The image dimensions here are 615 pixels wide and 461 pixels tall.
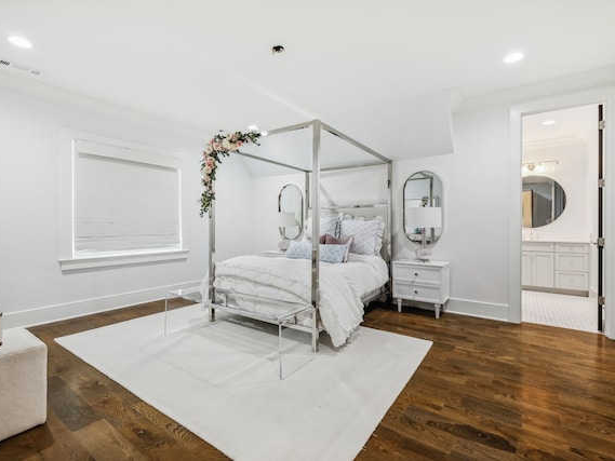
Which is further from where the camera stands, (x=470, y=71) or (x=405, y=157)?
(x=405, y=157)

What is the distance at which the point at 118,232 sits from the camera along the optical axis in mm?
4143

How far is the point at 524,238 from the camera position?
19.1 feet

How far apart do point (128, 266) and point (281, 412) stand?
338 cm

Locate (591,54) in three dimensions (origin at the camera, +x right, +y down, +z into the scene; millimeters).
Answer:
(2562, -1589, 2809)

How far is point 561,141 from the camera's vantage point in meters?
5.43

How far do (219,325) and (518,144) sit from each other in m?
4.03

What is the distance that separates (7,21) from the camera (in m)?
2.31

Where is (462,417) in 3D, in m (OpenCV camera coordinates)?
(0.93, 1.13, 1.87)

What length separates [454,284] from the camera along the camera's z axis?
4065 millimetres

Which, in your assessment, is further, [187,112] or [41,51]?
[187,112]

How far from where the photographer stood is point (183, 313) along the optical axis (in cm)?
389

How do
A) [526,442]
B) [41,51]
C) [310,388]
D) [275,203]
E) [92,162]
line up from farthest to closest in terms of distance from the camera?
1. [275,203]
2. [92,162]
3. [41,51]
4. [310,388]
5. [526,442]

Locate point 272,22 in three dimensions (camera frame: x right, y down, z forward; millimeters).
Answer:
(-260, -1560, 2298)

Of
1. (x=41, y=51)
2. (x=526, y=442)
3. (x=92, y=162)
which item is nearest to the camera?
(x=526, y=442)

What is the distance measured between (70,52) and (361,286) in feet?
11.7

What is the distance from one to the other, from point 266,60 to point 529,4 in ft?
6.64

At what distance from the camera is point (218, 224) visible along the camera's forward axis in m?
5.56

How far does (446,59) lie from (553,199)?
14.2ft

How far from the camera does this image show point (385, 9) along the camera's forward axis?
215 centimetres

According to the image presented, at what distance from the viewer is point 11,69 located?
10.0 ft

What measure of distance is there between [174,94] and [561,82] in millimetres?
4265
